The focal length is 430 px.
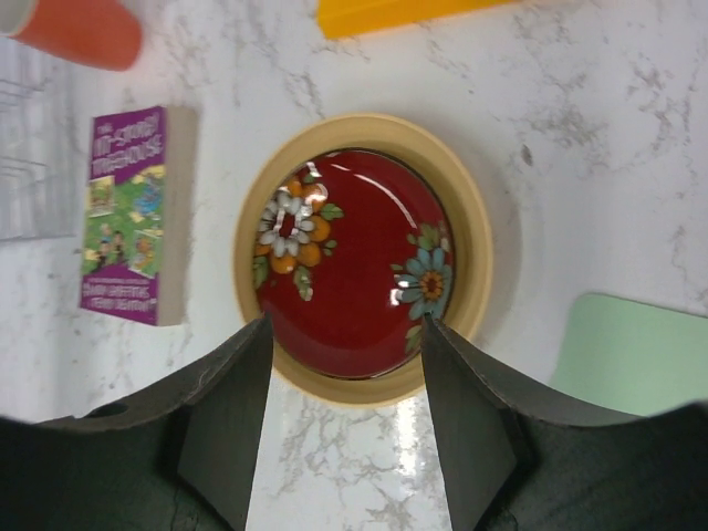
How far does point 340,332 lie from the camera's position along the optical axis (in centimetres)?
30.9

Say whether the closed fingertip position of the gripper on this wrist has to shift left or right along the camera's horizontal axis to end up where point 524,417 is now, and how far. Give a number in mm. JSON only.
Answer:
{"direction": "right", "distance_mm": 28}

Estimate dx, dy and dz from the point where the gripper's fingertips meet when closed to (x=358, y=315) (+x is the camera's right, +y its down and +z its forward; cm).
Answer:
(0.7, 1.4, 15.4)

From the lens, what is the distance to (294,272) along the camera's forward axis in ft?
1.077

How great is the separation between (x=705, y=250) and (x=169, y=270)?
38.5cm

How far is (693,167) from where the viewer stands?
0.226 m

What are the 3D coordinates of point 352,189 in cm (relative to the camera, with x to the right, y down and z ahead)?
(0.0, -5.4, 30.4)

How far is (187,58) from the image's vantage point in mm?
409

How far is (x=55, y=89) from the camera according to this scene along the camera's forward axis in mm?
516

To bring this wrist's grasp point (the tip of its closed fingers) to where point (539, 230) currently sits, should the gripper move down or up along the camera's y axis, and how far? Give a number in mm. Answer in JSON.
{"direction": "up", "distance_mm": 42}

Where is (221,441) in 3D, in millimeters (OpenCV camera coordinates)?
(-27, 37, 90)

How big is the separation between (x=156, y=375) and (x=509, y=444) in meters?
0.423

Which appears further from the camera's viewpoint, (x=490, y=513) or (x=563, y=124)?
(x=563, y=124)

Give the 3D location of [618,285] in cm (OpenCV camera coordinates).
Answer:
(15.0, 1.1, 24.1)

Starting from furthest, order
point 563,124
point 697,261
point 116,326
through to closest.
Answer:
point 116,326 > point 563,124 > point 697,261

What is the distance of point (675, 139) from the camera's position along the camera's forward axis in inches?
9.04

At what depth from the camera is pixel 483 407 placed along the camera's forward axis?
0.079m

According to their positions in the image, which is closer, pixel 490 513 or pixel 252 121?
pixel 490 513

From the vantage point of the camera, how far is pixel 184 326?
0.404 metres

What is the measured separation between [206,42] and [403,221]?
0.880 feet

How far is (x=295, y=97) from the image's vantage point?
0.347m

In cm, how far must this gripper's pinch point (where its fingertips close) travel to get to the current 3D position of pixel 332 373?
16.2

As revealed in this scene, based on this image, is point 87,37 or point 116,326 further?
point 116,326

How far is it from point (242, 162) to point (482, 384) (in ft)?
1.087

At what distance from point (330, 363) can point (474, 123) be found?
7.43 inches

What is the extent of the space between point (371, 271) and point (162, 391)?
0.221 m

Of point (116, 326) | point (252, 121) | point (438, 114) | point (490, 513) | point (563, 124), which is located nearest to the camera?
point (490, 513)
